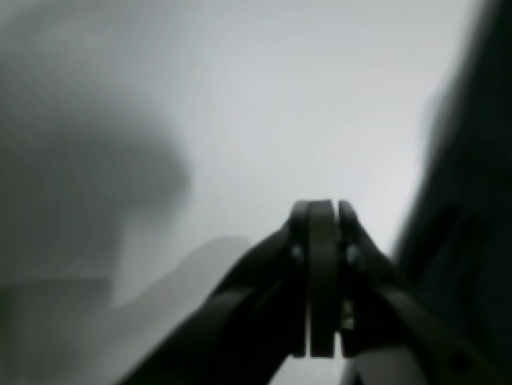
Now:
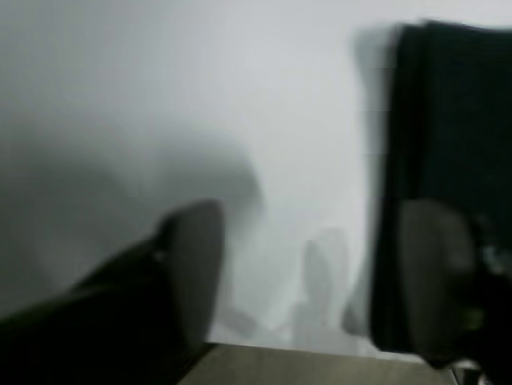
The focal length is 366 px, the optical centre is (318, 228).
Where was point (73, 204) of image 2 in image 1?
[10, 250]
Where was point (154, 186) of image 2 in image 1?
[122, 258]
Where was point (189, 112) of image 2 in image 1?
[193, 195]
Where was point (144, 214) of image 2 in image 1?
[97, 285]
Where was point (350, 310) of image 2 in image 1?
out of view
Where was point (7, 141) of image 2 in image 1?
out of view
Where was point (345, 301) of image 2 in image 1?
out of view
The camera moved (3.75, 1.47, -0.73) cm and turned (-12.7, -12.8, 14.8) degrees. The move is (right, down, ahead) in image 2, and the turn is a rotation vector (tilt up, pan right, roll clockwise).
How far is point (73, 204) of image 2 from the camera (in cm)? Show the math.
Match in image 1: (10, 250)
Lens distortion: small
With the camera's turn undone = (10, 250) rotated by (12.7, 12.8, -14.8) degrees = (134, 229)
Disparity in x = 134 - 73 = 61 px
Pixels from centre = 134 - 318 = -184 px
Depth = (focal length * move right - pixels from centre * move ahead) / disparity = (366 * 3.75 - (-184) * (-0.73)) / 61 = (1372.5 - 134.32) / 61 = 1238.18 / 61 = 20.3 cm
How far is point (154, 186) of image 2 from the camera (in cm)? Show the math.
Match in image 1: (122, 258)
Lens distortion: small
With the camera's turn undone = (122, 258) rotated by (12.7, 12.8, -14.8) degrees = (220, 213)
Disparity in x = 220 - 154 = 66 px
Pixels from centre = 220 - 318 = -98 px
Depth = (focal length * move right - pixels from centre * move ahead) / disparity = (366 * 3.75 - (-98) * (-0.73)) / 66 = (1372.5 - 71.54) / 66 = 1300.96 / 66 = 19.7 cm
